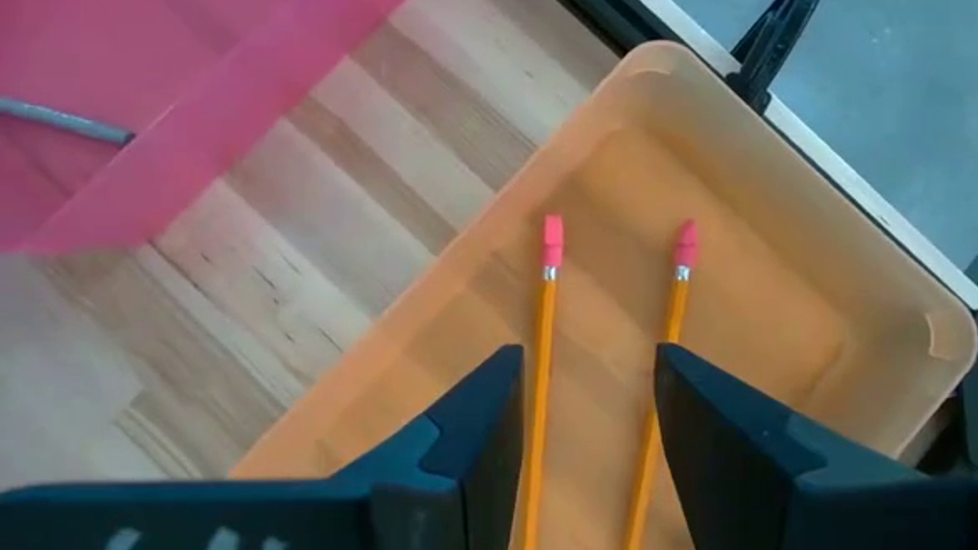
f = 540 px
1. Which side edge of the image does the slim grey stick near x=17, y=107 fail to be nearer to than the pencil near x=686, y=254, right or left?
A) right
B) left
A)
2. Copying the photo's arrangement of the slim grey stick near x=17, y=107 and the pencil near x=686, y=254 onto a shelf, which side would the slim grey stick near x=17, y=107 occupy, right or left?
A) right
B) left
B)
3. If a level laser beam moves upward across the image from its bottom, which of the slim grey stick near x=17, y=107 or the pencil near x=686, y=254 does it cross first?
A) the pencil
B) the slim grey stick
A)
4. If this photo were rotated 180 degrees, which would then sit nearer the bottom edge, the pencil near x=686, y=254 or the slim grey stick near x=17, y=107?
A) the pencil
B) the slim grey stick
B)
